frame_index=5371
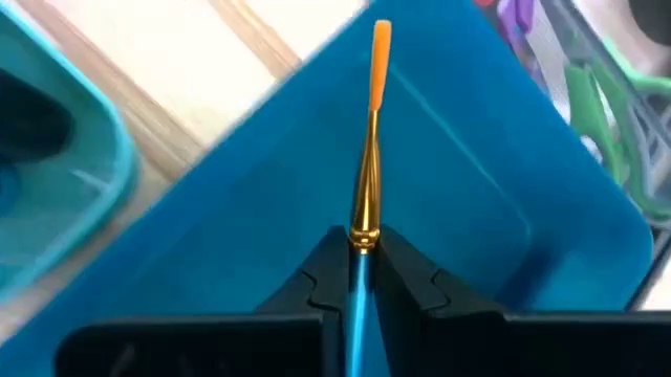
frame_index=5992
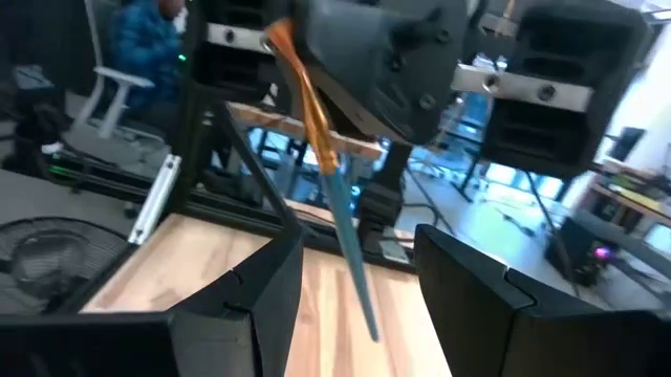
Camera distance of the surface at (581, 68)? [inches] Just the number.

5.1

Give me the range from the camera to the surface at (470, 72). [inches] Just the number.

5.2

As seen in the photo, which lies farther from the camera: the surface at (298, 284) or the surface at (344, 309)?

surface at (344, 309)

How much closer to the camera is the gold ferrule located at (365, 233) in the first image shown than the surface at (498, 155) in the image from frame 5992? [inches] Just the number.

1.9

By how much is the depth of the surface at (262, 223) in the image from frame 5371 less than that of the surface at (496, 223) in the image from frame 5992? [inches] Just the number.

141.1

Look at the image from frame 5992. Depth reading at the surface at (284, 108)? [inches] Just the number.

5.9

